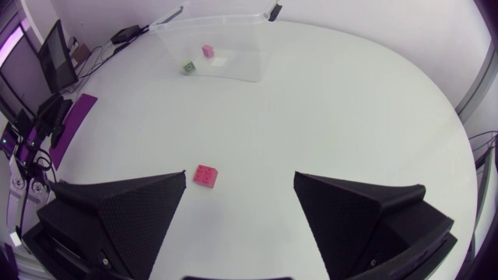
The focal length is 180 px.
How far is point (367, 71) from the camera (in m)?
0.385
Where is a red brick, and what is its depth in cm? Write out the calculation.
Pixel: (206, 176)
Edges: (202, 185), (208, 166)
Size in pixels = sqrt((208 - 202)^2 + (185 - 166)^2) = 20 px
True size ≈ 3.3 cm
Depth = focal length * true size / size in pixels = 180 * 3.3 / 20 = 29.7 cm
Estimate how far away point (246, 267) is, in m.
0.209
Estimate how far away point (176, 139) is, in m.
0.355
